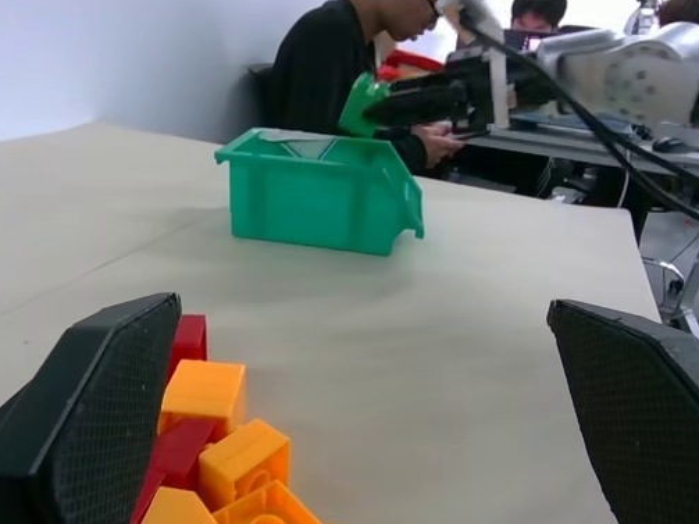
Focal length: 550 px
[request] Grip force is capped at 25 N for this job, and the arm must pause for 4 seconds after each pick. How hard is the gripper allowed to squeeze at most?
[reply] At most 25 N.
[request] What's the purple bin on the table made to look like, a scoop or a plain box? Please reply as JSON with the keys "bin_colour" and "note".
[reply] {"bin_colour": "green", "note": "The bin on the table is green, not purple, and its front end is cut away at a slant."}
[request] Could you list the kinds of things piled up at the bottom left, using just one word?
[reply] Blocks
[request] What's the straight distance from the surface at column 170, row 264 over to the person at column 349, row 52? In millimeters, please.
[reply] 757
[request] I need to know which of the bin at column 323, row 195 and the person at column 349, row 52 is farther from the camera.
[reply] person
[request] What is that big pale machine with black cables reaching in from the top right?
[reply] It is a robot arm.
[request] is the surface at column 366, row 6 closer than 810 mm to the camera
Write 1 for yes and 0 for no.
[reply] 0
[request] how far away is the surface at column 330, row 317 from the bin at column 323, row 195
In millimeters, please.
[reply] 127
